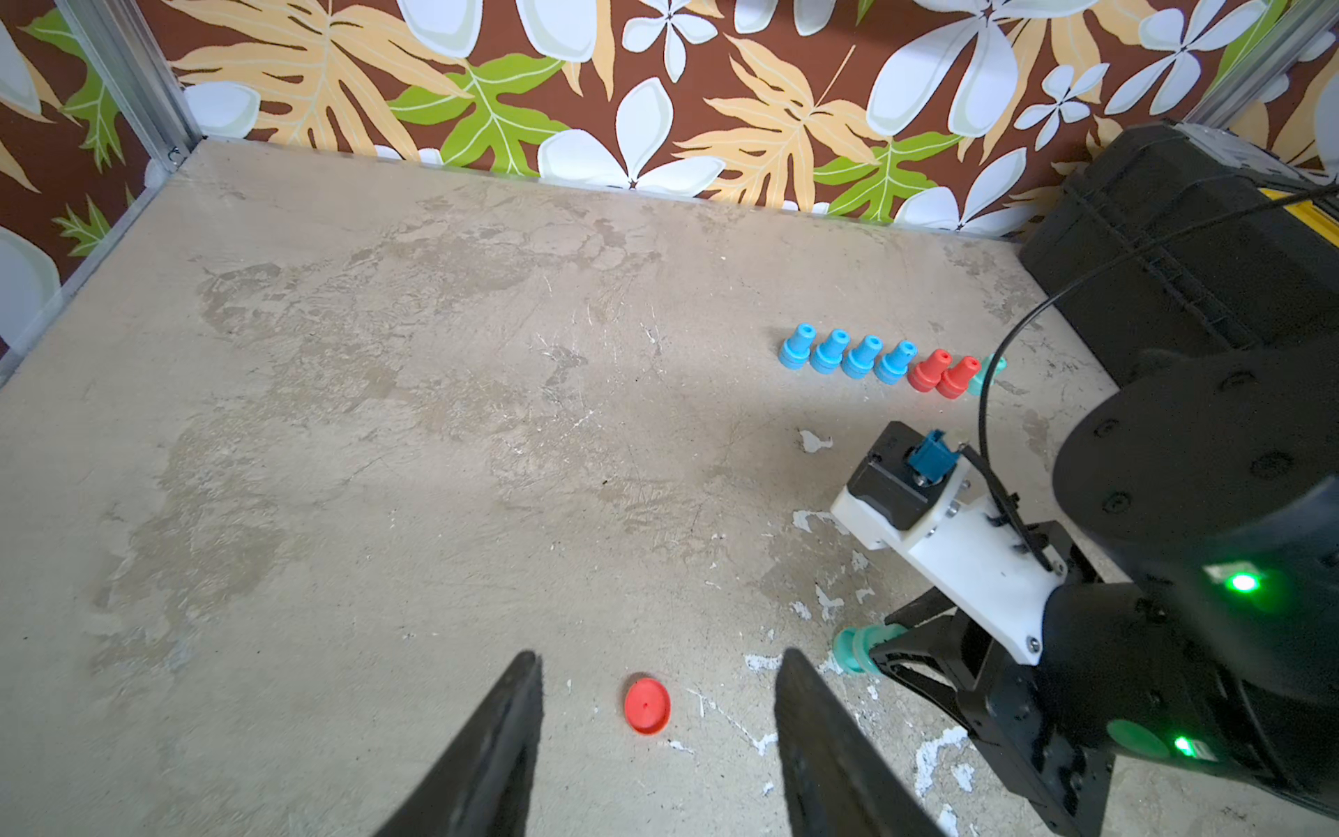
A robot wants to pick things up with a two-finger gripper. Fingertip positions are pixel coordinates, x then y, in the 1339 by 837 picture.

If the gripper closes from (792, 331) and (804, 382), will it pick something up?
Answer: Yes

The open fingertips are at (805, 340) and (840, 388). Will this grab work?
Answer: No

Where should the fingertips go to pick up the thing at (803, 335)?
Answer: [[776, 332], [808, 380]]

